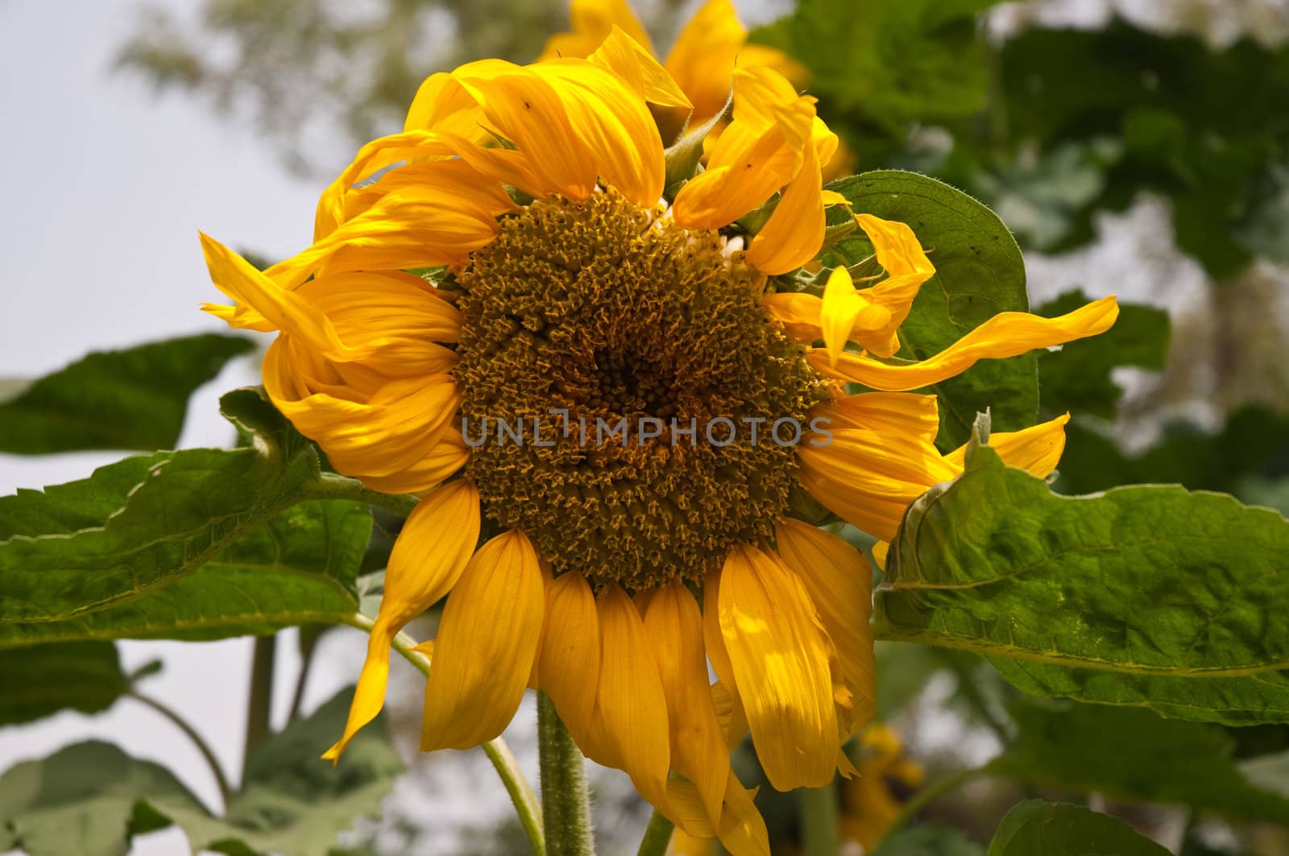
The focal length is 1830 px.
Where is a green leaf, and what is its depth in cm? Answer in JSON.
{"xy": [958, 294], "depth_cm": 53.3}
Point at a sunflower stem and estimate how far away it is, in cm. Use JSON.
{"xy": [259, 696], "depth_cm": 91.4}
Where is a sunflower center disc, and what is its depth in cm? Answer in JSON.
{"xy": [625, 392], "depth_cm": 51.7}
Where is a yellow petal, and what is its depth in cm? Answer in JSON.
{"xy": [975, 349], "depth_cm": 48.6}
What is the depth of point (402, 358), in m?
0.495
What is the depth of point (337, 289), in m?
0.491
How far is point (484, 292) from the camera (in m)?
0.507
